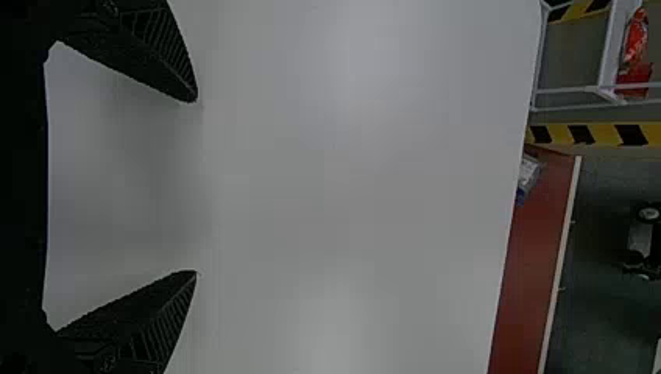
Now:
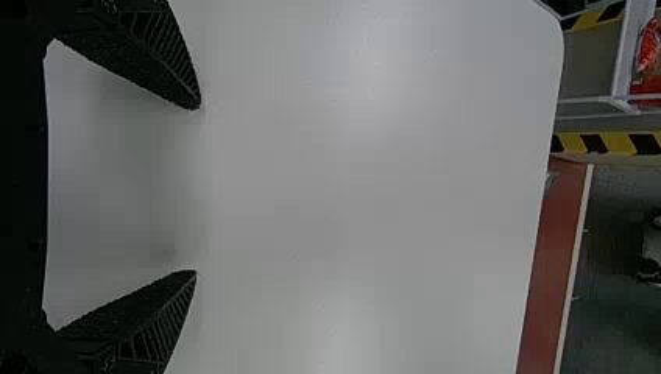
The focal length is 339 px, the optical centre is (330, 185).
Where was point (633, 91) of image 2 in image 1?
[620, 80]
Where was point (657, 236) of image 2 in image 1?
[641, 228]
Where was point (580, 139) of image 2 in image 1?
[568, 130]
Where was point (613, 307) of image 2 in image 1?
[598, 298]
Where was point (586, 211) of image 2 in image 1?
[574, 203]
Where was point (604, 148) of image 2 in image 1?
[591, 139]
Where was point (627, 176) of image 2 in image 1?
[614, 169]
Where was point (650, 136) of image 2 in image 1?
[636, 127]
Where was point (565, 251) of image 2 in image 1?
[552, 243]
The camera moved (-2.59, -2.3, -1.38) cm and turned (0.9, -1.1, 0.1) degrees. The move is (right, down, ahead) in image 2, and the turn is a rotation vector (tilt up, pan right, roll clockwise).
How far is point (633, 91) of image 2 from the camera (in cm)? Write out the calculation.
Match in image 1: (620, 80)
Lens distortion: small
Without the rotation = (620, 80) rotated by (-0.9, 1.1, -0.1) degrees = (630, 84)
Parallax in y = 84 - 91 = -7 px, too small to triangulate
Depth: about 136.2 cm
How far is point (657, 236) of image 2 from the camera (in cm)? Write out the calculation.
Match in image 1: (641, 228)
Lens distortion: small
Without the rotation = (641, 228) rotated by (-0.9, 1.1, -0.1) degrees = (654, 234)
Parallax in x = 654 - 657 = -3 px, too small to triangulate
Depth: about 329.9 cm
